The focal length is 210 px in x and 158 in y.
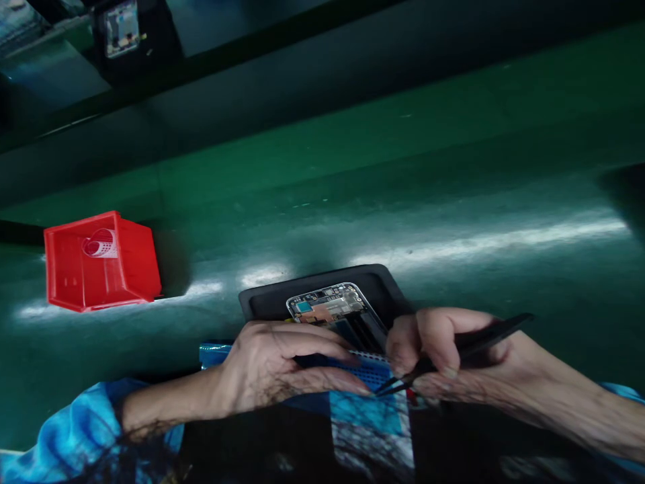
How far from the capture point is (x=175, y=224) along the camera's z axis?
24.8cm

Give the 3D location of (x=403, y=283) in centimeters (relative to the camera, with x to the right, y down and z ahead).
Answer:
(7.8, 5.8, 26.4)

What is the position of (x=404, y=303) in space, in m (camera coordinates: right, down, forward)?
(0.071, 0.078, 0.239)

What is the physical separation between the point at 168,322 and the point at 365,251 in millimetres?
265

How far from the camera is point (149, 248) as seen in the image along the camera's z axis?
0.733 feet

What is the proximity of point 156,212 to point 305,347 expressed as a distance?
29.3 centimetres

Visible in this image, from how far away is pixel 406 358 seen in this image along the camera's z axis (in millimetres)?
159

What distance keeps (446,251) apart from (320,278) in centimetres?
13.2

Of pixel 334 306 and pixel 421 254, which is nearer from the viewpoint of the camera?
pixel 334 306

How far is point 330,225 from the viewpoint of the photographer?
0.268 metres

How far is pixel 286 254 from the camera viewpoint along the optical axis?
0.839 feet

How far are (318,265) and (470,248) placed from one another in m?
0.148

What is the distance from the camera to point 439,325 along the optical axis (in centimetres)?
16.8

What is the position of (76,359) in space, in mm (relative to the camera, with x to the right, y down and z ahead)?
(-320, 218, 190)

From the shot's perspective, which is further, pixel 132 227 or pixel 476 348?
pixel 132 227

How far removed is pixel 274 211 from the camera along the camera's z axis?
0.868ft

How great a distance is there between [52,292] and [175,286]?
5.31 inches

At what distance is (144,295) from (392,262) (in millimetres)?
277

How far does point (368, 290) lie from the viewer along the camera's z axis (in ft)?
0.796

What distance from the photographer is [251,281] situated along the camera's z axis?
0.245 meters
